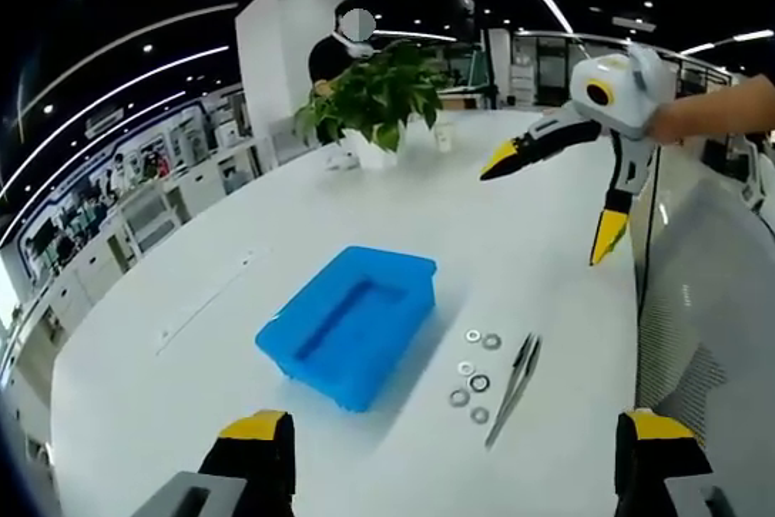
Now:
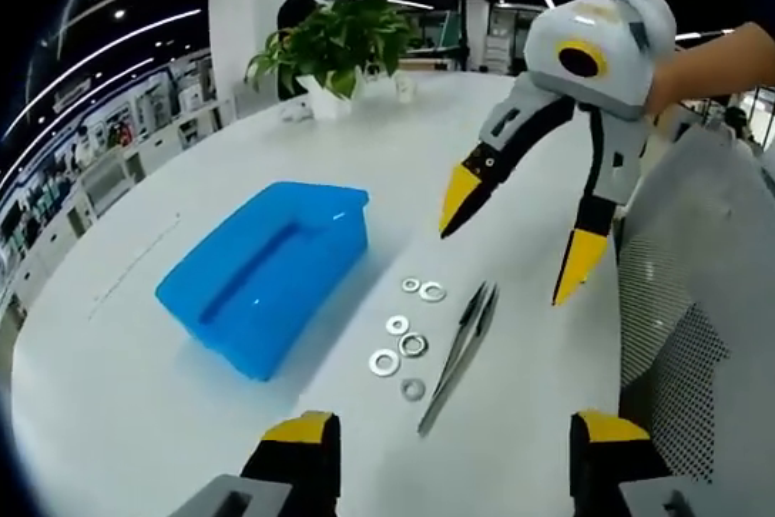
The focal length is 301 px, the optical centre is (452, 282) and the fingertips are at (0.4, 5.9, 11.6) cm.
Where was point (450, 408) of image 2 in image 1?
[508, 428]
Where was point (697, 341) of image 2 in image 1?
[696, 374]
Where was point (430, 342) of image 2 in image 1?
[491, 380]
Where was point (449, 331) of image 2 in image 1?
[505, 372]
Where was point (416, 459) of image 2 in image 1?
[484, 470]
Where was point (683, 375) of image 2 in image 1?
[684, 401]
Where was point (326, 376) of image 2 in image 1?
[413, 408]
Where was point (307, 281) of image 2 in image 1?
[394, 336]
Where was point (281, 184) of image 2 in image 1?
[355, 248]
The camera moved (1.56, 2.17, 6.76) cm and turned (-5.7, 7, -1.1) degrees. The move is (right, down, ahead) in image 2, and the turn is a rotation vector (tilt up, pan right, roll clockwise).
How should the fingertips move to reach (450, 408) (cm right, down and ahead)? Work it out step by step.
Same point in image 1: (508, 428)
Lens distortion: too large to triangulate
Depth ≈ 16.2 cm
Right of the camera ≈ -0.1 cm
Down from the camera ≈ 7.3 cm
Offset = (right, down, depth) - fingertips = (-0.1, 7.3, 16.2) - (0.4, 5.9, 11.6) = (-0.5, 1.4, 4.6) cm
Between the fingers? no
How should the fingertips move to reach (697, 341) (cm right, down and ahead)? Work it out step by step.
Same point in image 1: (696, 374)
Lens distortion: too large to triangulate
Depth ≈ 17.0 cm
Right of the camera ≈ 18.7 cm
Down from the camera ≈ 4.5 cm
Offset = (right, down, depth) - fingertips = (18.7, 4.5, 17.0) - (0.4, 5.9, 11.6) = (18.3, -1.4, 5.4) cm
Between the fingers? no
